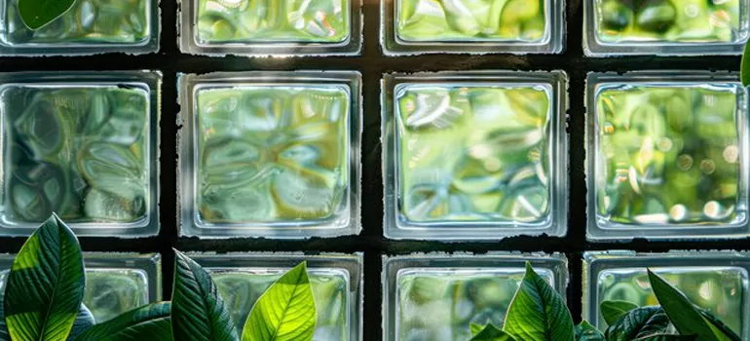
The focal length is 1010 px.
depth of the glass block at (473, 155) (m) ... 1.056
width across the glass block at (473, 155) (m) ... 0.190
